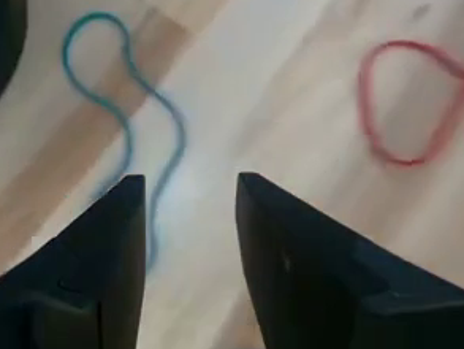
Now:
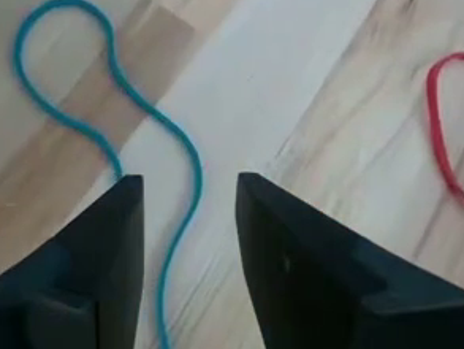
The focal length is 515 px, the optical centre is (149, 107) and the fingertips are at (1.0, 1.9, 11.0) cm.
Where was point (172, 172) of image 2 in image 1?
[164, 135]
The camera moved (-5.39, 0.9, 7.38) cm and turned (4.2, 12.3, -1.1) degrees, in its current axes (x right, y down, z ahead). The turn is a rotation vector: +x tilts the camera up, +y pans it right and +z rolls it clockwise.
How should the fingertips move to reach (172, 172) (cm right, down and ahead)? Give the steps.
Same point in image 1: (164, 135)
Lens distortion: small
Without the rotation = (164, 135) rotated by (-4.2, -12.3, 1.1) degrees = (51, 173)
Shift in x = 51 - 172 = -121 px
Pixels from centre = 51 - 149 = -98 px
Depth = (focal length · move right - pixels from centre · move ahead) / shift = (515 · (-5.39) - (-98) · 7.38) / (-121) = (-2775.85 - (-723.24)) / (-121) = -2052.61 / (-121) = 17.0 cm
Right of the camera = (x - centre x) · depth / focal length = (172 - 149) · 17.0 / 515 = 0.8 cm
Down from the camera = (y - centre y) · depth / focal length = (172 - 107) · 17.0 / 515 = 2.1 cm
Offset = (right, down, depth) - fingertips = (0.8, 2.1, 17.0) - (1.0, 1.9, 11.0) = (-0.2, 0.2, 6.0) cm
Between the fingers? no
